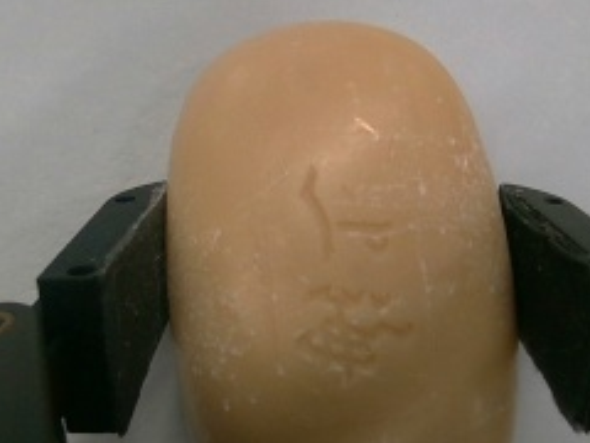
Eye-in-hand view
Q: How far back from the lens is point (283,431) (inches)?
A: 2.8 inches.
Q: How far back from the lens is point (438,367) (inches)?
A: 2.9 inches.
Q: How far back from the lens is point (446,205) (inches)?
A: 3.0 inches.
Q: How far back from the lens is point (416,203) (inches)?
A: 3.0 inches.
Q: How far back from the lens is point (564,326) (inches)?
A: 3.0 inches.
